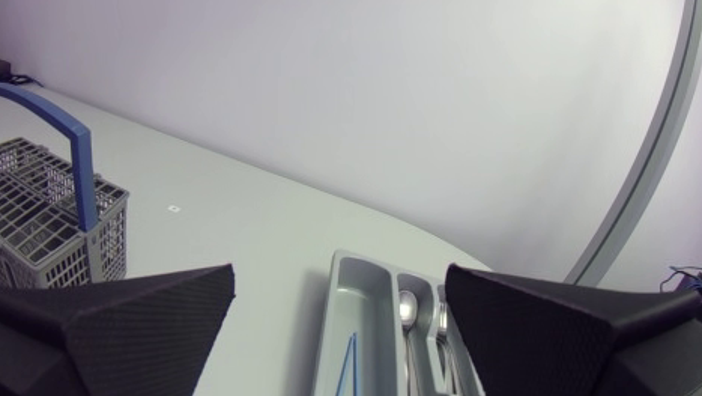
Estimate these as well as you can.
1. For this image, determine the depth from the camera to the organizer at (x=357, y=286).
19.3 inches
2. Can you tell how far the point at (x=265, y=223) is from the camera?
22.3 inches
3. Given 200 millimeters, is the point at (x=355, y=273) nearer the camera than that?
No
